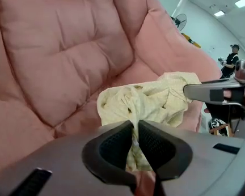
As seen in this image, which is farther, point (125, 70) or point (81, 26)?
point (125, 70)

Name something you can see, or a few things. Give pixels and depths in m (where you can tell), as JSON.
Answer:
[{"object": "cloth", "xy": [145, 102]}, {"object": "seat cushion", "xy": [60, 37], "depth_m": 0.145}]

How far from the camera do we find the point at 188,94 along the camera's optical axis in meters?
0.136

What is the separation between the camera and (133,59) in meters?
0.324

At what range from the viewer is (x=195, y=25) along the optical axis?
2399 millimetres

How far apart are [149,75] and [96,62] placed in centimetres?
20.6

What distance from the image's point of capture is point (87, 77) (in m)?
0.217

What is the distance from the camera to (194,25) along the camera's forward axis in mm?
2410

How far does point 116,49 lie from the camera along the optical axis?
0.850ft

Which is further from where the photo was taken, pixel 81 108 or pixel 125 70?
pixel 125 70

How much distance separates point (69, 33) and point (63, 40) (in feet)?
0.079

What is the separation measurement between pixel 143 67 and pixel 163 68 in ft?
0.259

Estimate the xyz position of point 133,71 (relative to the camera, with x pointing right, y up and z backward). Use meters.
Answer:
(0.043, 0.106, -0.324)

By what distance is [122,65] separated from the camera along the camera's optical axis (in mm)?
295

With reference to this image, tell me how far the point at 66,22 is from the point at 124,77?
0.247 metres

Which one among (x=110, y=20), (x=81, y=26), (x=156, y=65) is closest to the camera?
(x=81, y=26)

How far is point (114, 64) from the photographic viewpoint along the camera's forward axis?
27.4 cm

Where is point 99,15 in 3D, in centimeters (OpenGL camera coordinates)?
(-7.9, 24.1, -18.1)
